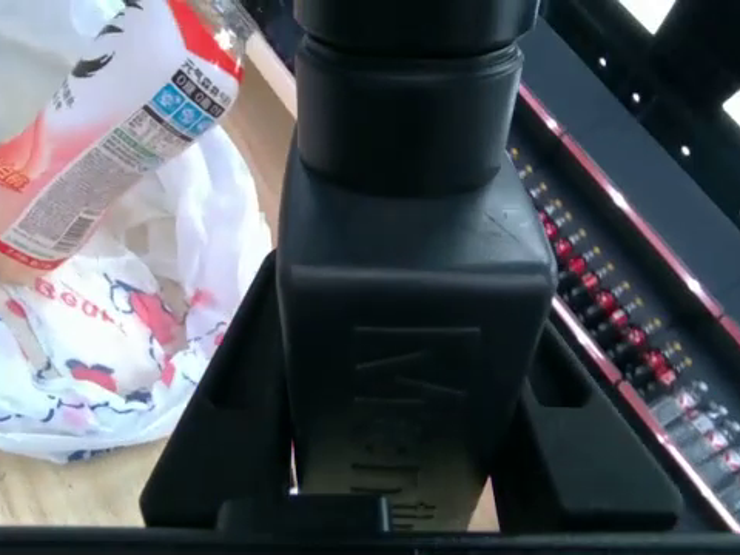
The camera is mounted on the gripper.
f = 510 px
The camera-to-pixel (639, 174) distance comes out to 225.4 cm.
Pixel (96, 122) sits 22.0 cm from the camera.
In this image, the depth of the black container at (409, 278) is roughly 6.0 cm.
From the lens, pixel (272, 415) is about 7.5 cm away.
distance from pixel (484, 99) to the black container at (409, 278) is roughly 2.4 cm
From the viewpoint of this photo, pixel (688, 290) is 209.9 cm away.
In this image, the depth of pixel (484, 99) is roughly 6.3 cm.
